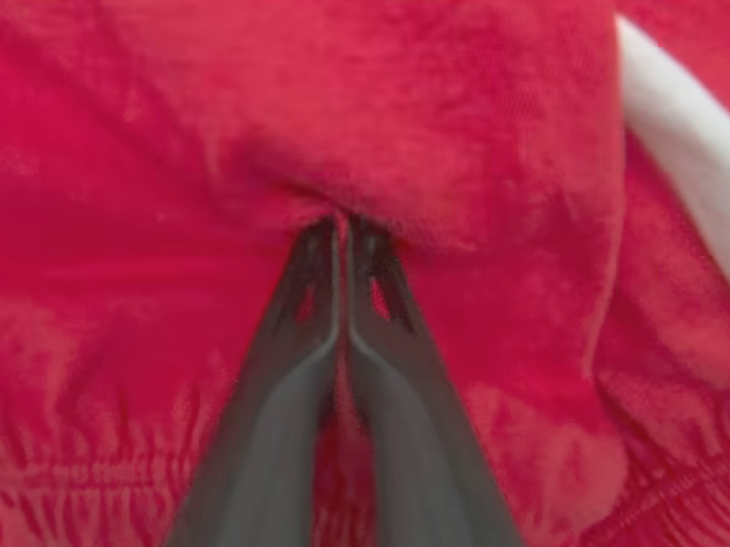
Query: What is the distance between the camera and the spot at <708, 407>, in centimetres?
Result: 12.0 cm.
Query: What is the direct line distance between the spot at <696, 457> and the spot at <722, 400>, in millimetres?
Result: 13 mm.
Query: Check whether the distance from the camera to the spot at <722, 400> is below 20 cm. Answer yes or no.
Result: Yes.
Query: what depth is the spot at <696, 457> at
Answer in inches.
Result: 4.9 in.
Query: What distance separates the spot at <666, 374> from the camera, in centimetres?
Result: 11.8 cm.
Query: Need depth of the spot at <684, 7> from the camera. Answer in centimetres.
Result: 10.2 cm.
